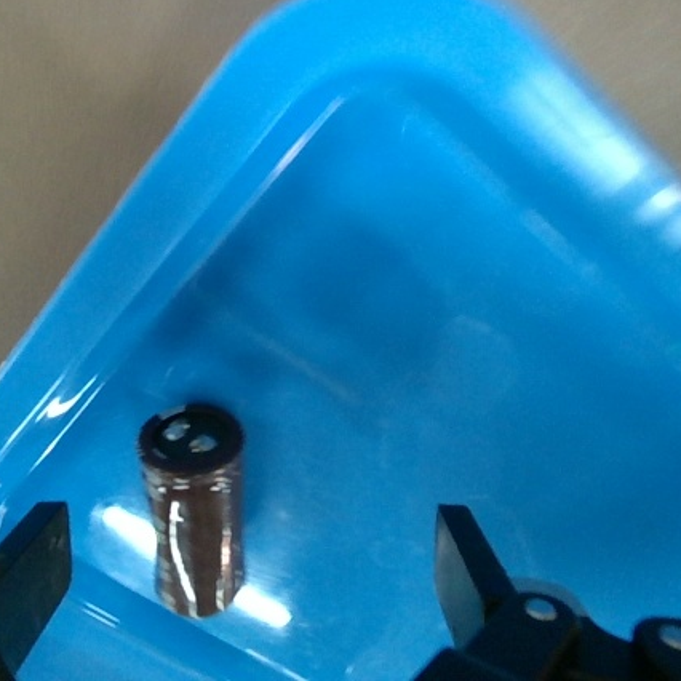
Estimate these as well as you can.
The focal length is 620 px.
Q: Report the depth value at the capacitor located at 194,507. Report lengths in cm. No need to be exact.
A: I'd say 16 cm.
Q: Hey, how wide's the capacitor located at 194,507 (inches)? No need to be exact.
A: About 1 in, judging by the image.
